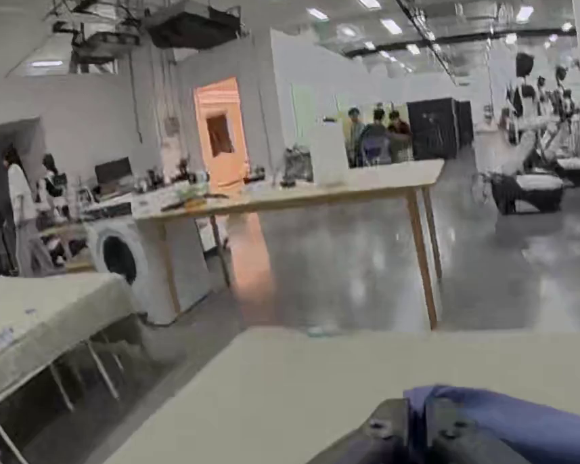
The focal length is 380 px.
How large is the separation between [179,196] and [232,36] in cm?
566.7

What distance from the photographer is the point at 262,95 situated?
6983 mm

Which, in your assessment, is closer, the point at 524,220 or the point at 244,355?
the point at 244,355

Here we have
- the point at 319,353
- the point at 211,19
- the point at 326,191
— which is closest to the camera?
the point at 319,353

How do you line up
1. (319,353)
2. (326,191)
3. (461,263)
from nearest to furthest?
(319,353) → (326,191) → (461,263)

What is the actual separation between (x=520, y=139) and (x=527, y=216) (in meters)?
0.769

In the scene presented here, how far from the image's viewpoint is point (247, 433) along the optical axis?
769mm

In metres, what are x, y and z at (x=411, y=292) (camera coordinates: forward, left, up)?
(2.320, -0.756, -0.385)

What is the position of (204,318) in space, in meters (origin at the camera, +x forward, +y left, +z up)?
(2.605, 0.607, -0.577)

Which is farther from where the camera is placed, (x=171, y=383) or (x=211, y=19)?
(x=211, y=19)

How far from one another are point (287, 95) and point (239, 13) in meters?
2.071

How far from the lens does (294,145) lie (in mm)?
7207

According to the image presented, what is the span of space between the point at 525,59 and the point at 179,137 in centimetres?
674.0

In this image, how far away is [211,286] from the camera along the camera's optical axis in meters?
3.240

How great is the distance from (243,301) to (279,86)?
16.936ft

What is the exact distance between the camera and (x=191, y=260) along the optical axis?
277.5 centimetres

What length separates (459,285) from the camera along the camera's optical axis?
2242 millimetres

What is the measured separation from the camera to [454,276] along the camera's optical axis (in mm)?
2373

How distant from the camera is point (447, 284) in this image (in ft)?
7.501

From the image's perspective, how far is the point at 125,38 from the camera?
652.4 centimetres

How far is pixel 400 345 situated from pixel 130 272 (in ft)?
7.023

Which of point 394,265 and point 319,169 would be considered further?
point 394,265

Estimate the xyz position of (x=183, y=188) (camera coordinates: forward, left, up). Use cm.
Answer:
(261.7, 73.7, 28.8)
